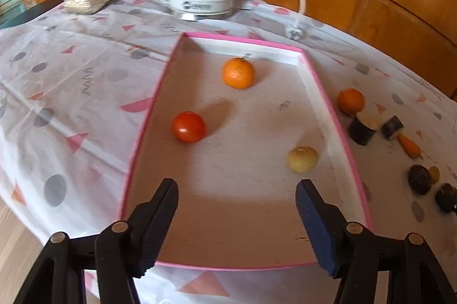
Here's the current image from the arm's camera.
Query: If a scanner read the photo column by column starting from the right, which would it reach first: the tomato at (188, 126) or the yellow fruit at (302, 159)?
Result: The yellow fruit.
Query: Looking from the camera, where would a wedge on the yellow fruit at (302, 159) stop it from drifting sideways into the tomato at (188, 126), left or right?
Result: Left.
